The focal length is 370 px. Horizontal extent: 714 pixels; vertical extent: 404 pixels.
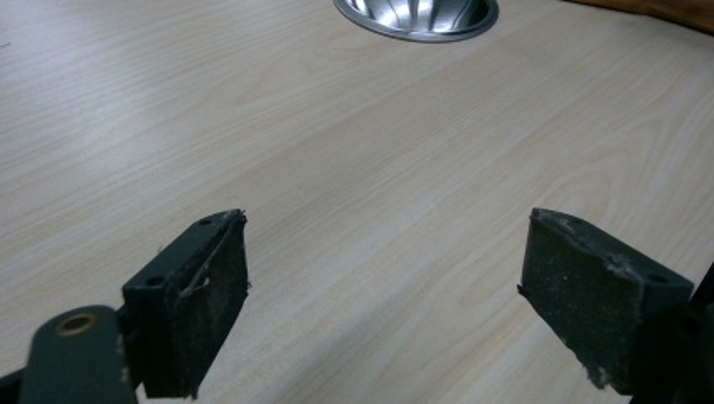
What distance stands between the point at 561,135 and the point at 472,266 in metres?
0.12

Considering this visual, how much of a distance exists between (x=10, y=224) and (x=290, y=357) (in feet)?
0.48

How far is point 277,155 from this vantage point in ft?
0.68

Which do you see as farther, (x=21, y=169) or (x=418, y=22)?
(x=418, y=22)

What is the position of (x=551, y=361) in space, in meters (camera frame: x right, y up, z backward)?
(0.080, -0.065, -0.149)

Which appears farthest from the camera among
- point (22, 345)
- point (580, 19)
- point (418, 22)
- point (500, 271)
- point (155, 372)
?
point (580, 19)

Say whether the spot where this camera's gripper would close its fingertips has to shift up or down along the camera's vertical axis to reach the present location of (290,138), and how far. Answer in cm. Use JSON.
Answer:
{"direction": "up", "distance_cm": 4.5}

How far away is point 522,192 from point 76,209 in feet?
0.76

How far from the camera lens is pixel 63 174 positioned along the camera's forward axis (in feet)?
0.62

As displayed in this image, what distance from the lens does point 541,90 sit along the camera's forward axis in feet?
0.86

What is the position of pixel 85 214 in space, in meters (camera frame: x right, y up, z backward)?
(-0.132, -0.006, -0.176)

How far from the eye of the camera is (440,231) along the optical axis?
0.18 meters

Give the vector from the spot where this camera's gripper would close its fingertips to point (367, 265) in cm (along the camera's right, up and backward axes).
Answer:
(-0.5, -2.2, -5.7)

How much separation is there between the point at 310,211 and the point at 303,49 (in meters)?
0.15

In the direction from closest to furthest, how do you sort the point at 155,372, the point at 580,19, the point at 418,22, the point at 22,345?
the point at 155,372
the point at 22,345
the point at 418,22
the point at 580,19

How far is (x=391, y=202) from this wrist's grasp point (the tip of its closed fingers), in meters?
0.08

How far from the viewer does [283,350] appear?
14.5 centimetres

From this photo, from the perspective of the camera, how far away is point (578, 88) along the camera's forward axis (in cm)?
26.6

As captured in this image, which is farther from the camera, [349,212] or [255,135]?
[255,135]

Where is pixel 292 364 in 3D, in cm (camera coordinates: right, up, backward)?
(-2.5, -6.3, -14.2)

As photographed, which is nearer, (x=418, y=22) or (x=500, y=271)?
(x=500, y=271)

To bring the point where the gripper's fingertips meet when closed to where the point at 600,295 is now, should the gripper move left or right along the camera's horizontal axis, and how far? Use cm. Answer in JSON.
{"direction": "right", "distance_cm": 3.6}

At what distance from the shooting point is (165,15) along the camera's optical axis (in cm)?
28.7

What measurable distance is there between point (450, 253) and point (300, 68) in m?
0.17

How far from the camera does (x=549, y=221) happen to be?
0.08 meters

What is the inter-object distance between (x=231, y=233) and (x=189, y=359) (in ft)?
0.09

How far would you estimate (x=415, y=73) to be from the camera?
26.4 centimetres
